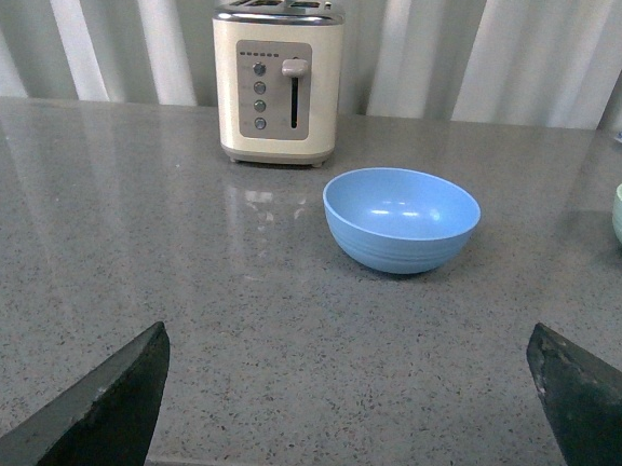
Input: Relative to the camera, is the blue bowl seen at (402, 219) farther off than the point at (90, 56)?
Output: No.
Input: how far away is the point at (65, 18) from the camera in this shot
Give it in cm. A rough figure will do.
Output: 74 centimetres.
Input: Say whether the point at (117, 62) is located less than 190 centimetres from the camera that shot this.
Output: Yes.
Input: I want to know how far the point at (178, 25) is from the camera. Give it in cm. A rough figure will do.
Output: 74 centimetres.
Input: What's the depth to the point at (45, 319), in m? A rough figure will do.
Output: 0.31 metres.
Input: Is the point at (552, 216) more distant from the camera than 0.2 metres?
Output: Yes.
